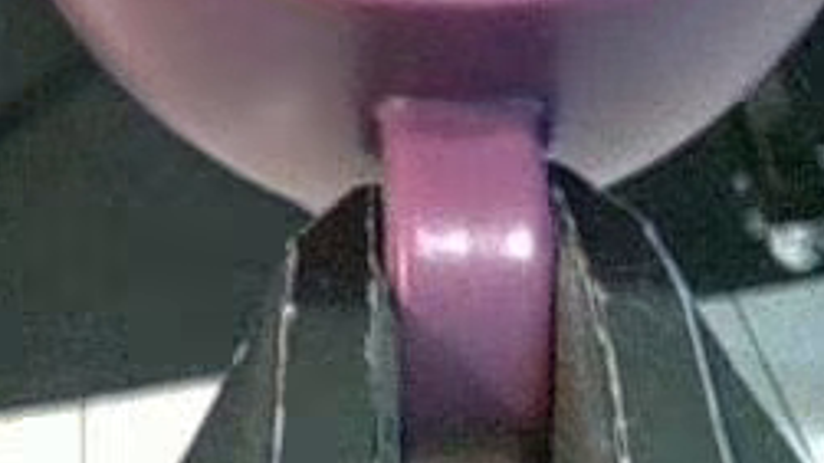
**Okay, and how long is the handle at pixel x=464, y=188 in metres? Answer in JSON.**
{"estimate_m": 0.024}

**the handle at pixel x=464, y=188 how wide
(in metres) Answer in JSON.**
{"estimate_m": 0.011}

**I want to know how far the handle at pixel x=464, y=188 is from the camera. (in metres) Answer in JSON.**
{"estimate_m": 0.095}

